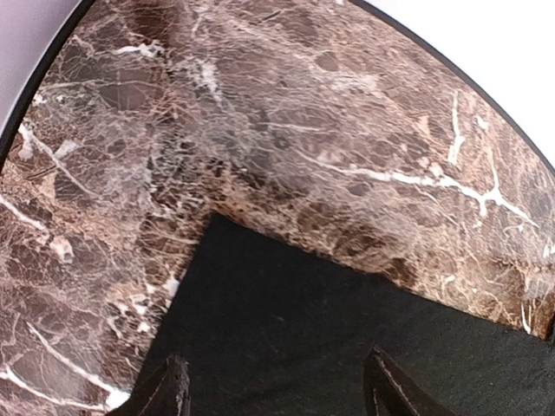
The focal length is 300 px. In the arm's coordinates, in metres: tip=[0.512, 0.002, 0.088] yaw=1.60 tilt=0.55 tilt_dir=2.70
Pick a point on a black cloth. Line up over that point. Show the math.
Black cloth: at (274, 325)
Where the gripper would land: (243, 315)
Error right in the image ≈ 0.018 m
Error up in the image ≈ -0.009 m
Image right, in the arm's axes = (cos(yaw), sin(yaw)) = (cos(1.60), sin(1.60)) = (-0.029, 1.000)
Image up, in the arm's axes = (-sin(yaw), cos(yaw)) = (-1.000, -0.029)
Move = error right × image right + error up × image up = 0.018 × (-0.029, 1.000) + (-0.009) × (-1.000, -0.029) = (0.008, 0.018) m
Target = tip + move = (0.512, 0.002) + (0.008, 0.018) = (0.520, 0.020) m
Length of the move = √(0.008² + 0.018²) = 0.01970 m
Already lined up (within 0.02 m)? 0.01970 < 0.02, so yes
